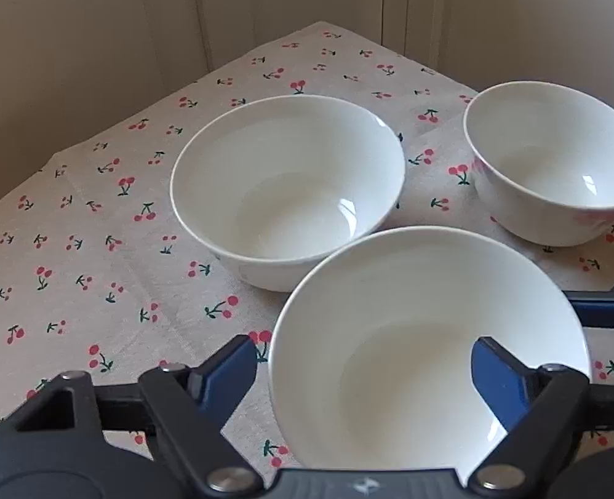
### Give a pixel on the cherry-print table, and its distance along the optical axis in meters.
64,265, 0.25 meters

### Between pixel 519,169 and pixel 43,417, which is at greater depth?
Pixel 519,169

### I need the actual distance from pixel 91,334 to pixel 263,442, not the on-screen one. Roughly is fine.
Approximately 0.11 meters

